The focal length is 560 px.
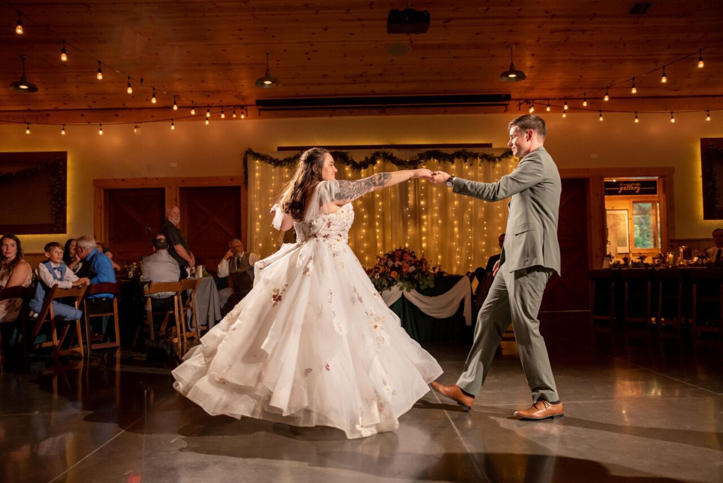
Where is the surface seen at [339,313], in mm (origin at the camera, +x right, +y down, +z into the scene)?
(-120, 390, 3037)

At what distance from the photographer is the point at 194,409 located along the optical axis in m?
3.55

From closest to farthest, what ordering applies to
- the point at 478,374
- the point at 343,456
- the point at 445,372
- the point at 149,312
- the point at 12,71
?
the point at 343,456
the point at 478,374
the point at 445,372
the point at 149,312
the point at 12,71

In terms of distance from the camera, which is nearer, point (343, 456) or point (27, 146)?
point (343, 456)

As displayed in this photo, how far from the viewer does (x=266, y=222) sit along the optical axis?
10117 millimetres

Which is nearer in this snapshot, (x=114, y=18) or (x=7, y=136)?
(x=114, y=18)

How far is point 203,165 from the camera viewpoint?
1039 cm

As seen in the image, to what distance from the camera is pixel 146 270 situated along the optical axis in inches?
237

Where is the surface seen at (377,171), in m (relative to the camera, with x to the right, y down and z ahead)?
(0.28, -1.24, 9.98)

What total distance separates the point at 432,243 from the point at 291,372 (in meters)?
7.42

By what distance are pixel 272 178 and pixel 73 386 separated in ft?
20.3

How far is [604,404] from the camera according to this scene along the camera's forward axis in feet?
11.2

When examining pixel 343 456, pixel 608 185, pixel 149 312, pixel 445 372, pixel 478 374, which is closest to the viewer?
pixel 343 456

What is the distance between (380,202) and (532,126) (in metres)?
6.87

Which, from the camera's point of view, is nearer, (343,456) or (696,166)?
(343,456)

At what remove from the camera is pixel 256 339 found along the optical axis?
308 centimetres

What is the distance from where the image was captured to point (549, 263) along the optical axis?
3.12 m

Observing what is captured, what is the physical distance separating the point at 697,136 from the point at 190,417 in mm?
10487

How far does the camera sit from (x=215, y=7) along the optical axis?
6.30 metres

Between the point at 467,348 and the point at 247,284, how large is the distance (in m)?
3.40

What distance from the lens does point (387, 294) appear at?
6.88 meters

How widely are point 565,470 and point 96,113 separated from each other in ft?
34.1

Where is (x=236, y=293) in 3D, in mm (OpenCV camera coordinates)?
(-1747, 729, 7906)
